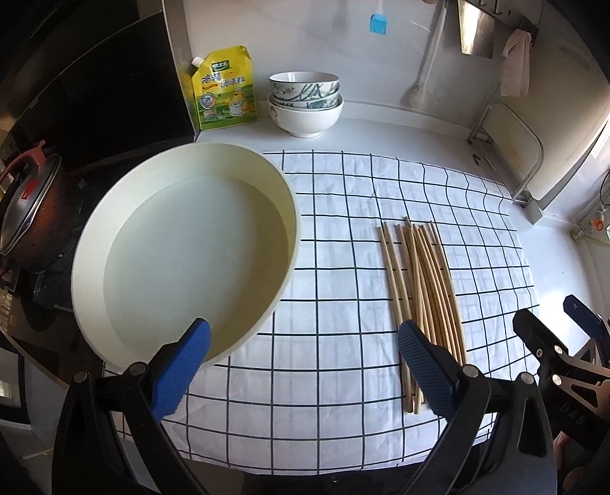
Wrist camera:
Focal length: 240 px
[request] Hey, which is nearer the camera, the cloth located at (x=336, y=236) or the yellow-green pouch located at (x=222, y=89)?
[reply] The cloth.
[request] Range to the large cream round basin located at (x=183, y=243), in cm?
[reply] 25.6 cm.
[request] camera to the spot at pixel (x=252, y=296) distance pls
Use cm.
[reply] 23.1 cm.
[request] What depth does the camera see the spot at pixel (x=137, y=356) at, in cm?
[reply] 18.8 cm.
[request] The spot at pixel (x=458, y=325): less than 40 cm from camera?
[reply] Yes.
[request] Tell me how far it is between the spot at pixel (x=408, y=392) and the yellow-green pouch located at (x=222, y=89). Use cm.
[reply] 57.4 cm.
